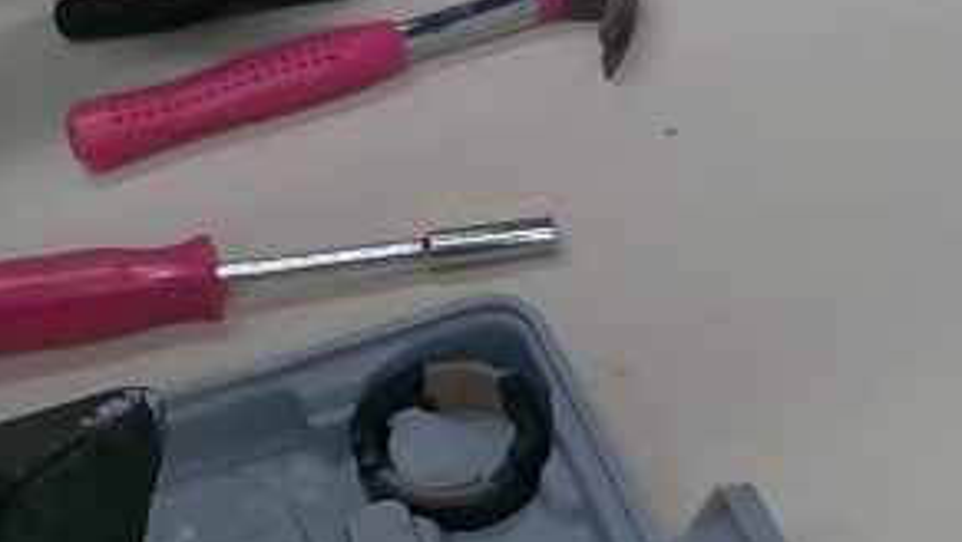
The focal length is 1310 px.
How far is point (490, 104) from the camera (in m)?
0.400
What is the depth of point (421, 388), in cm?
29.5
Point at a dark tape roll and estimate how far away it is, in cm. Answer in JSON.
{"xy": [441, 388], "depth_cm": 29.6}
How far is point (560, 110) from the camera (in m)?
0.394
